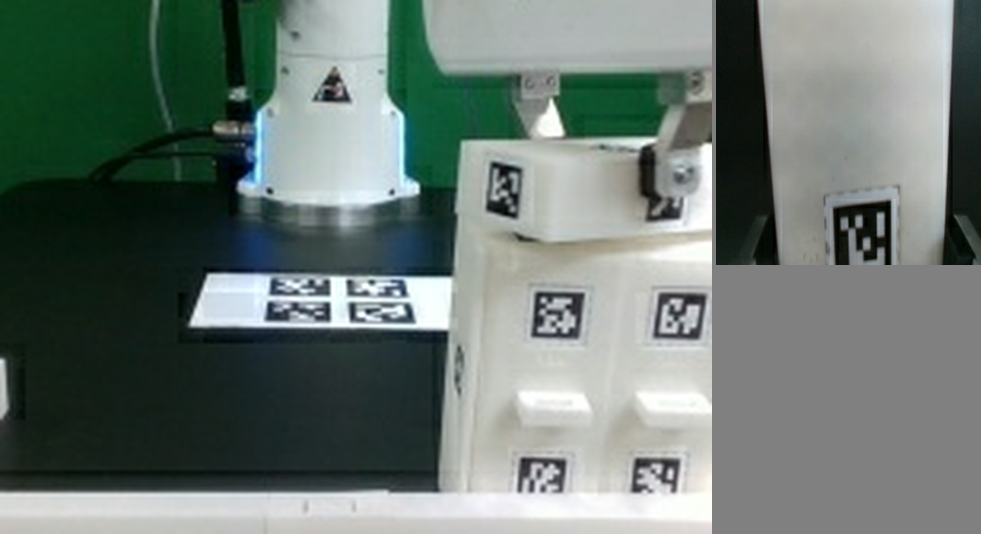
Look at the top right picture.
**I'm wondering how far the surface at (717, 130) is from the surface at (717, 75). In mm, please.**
About 34 mm apart.

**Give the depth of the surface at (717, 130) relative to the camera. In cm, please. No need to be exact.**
It's 21 cm away.

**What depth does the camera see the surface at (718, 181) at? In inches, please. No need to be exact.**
It's 8 in away.

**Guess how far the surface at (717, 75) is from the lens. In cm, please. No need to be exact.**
20 cm.

